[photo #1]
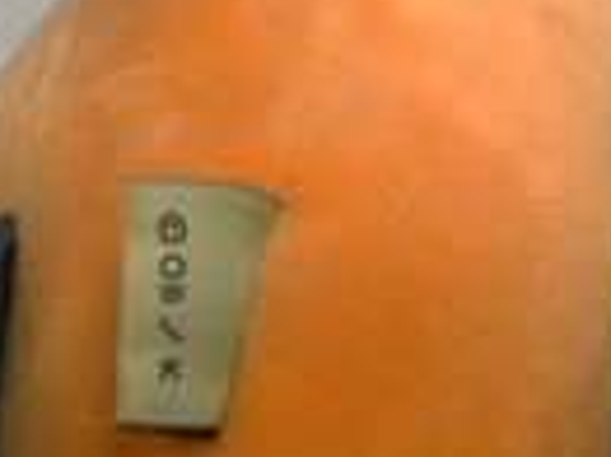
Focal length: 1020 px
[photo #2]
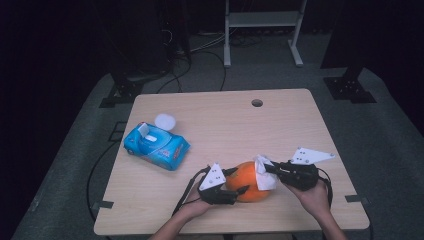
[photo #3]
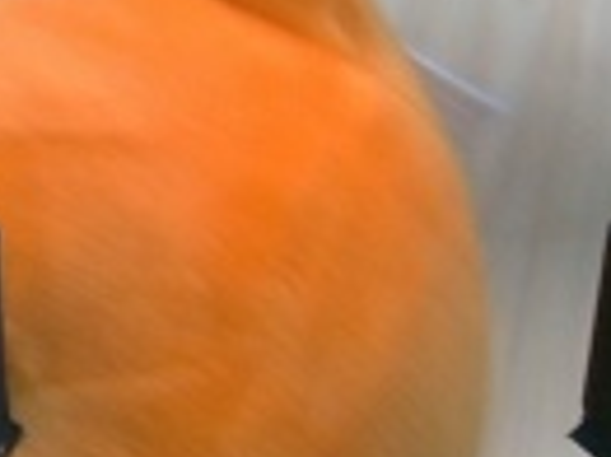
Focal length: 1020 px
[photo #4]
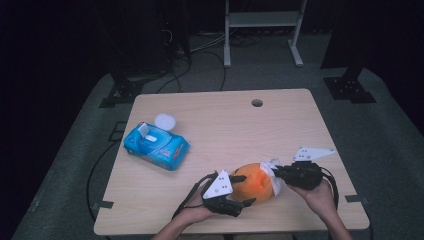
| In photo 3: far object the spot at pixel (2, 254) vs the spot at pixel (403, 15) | spot at pixel (403, 15) |
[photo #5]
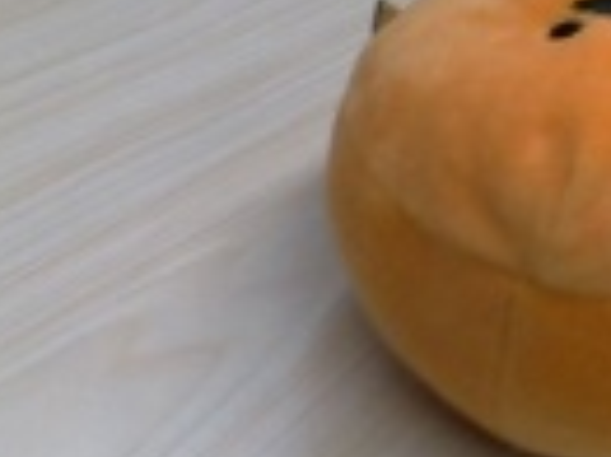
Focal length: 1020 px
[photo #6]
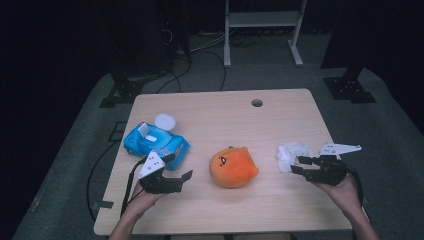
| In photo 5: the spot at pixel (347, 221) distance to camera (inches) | 8.3 |
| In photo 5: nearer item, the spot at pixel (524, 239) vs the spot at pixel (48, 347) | spot at pixel (524, 239) |
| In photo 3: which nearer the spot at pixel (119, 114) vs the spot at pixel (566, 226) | spot at pixel (119, 114) |
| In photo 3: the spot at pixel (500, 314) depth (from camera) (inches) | 10.1 |
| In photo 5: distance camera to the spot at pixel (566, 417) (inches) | 7.6 |
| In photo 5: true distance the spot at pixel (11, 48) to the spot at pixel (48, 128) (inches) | 2.0 |
